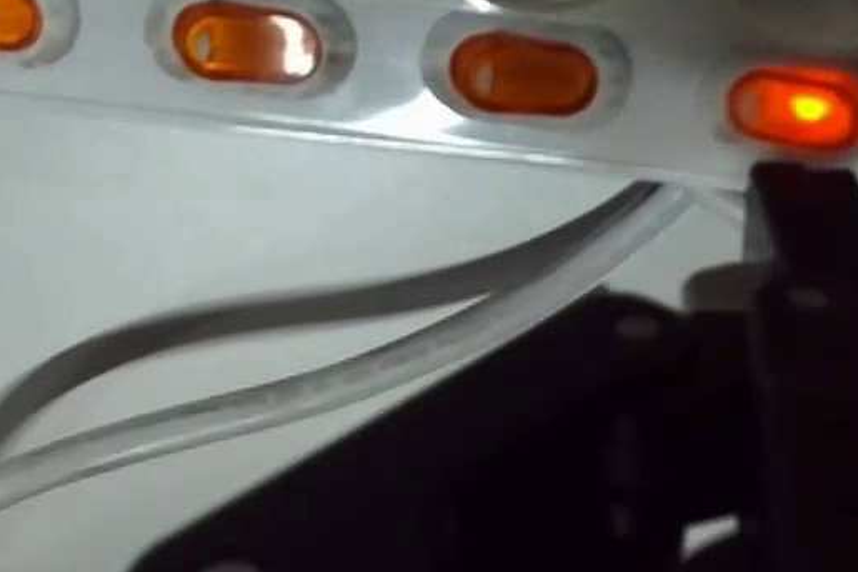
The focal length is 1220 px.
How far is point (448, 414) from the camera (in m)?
0.105
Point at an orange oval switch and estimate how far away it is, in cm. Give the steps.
Position in the image: (520, 75)
Opposite edges: (448, 70), (598, 78)
Apparent size = √((598 − 448)² + (78 − 70)²) = 150 px
Physical size ≈ 2.3 cm
Distance = focal length × physical size / apparent size = 1220 × 2.3 / 150 = 18.7 cm
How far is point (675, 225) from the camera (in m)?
0.247
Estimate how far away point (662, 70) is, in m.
0.185
